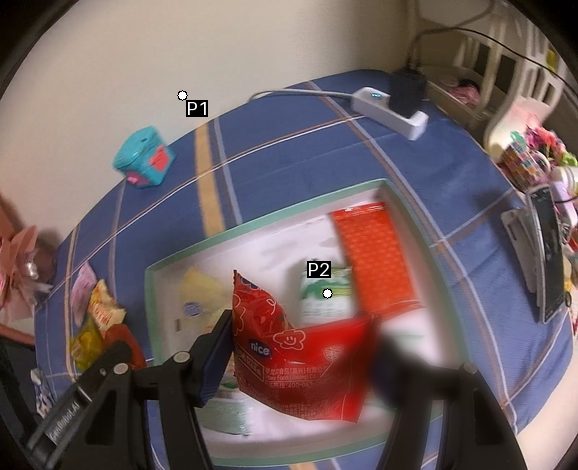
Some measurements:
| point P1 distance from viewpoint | 295 millimetres |
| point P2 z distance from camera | 181 millimetres |
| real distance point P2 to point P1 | 417 millimetres |
